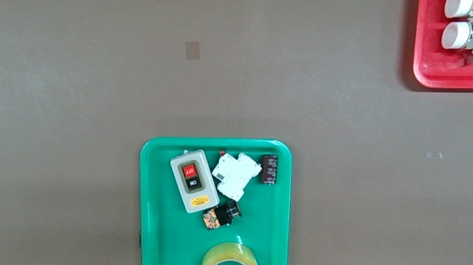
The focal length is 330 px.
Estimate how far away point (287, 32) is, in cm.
54.8
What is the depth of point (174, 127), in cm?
57.4
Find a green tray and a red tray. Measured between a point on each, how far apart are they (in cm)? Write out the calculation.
Green tray: at (177, 239), depth: about 60.8 cm
Red tray: at (440, 68), depth: about 55.5 cm
Offset in the image plane: about 55.3 cm
Depth offset = 60.8 - 55.5 = 5.3 cm
Distance = sqrt(offset in the image plane^2 + depth offset^2) = sqrt(55.3^2 + 5.3^2) = 55.6 cm
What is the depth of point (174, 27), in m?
0.55
